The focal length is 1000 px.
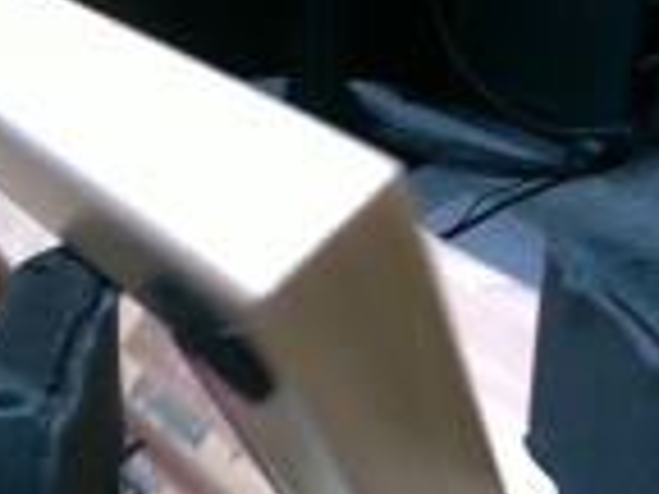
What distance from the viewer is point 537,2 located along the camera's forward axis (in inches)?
62.55

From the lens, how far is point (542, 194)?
1.762 meters

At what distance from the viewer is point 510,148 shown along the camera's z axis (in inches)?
70.64

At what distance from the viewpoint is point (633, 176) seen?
1.803 metres

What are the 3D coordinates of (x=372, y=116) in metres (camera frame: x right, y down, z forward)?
(0.075, -0.235, 1.807)

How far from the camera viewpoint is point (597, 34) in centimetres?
159.8

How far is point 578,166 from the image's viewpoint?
70.32 inches

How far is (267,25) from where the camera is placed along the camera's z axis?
1.709 meters

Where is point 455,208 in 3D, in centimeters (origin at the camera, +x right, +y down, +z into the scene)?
(21.1, -6.7, 172.7)

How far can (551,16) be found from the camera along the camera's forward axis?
159.8 cm
